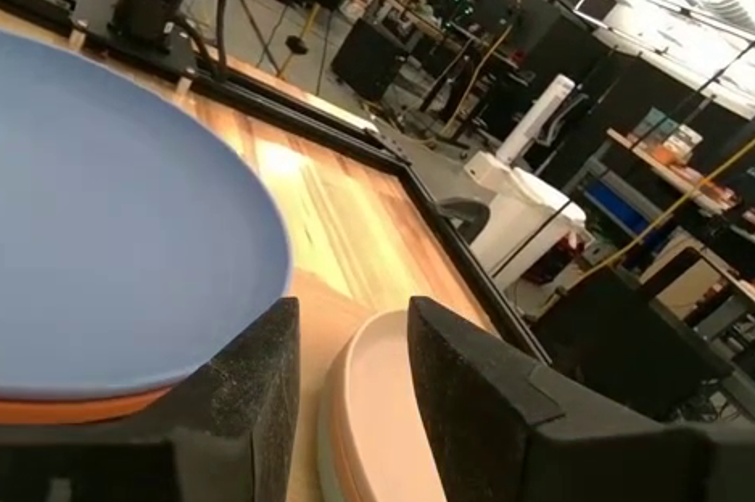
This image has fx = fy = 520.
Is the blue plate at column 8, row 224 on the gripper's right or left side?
For the blue plate at column 8, row 224, it's left.
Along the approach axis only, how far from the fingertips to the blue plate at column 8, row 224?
The blue plate at column 8, row 224 is 10.7 cm ahead.
